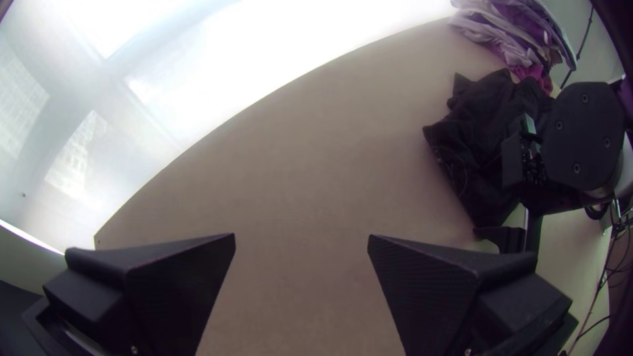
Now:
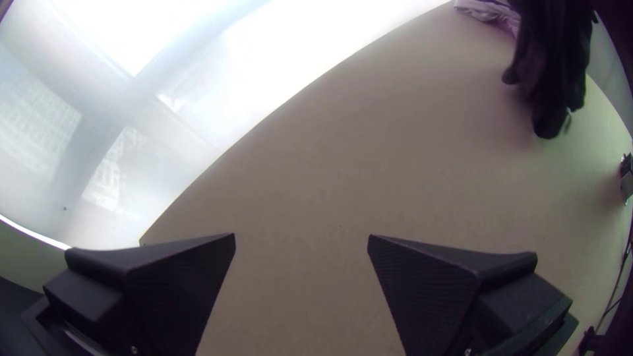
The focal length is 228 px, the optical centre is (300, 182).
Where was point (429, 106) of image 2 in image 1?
[411, 122]
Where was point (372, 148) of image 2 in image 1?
[346, 161]
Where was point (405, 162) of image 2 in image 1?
[380, 180]
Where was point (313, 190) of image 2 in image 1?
[277, 202]
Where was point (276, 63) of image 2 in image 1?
[254, 59]
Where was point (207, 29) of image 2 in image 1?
[187, 14]
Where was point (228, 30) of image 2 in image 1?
[208, 18]
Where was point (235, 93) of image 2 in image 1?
[206, 86]
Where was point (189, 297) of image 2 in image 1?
on the gripper
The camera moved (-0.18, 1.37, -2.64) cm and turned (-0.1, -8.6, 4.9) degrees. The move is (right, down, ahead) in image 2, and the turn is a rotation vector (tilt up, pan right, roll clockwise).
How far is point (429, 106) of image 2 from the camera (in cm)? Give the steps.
In image 1: (411, 122)
Lens distortion: too large to triangulate
Depth: about 30.4 cm
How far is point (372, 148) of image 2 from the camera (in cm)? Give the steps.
In image 1: (346, 161)
Lens distortion: small
With the camera's turn undone = (346, 161) rotated by (0.1, 8.6, -4.9) degrees = (381, 154)
Disparity in x = 381 - 372 = 9 px, too small to triangulate
Depth: about 31.5 cm
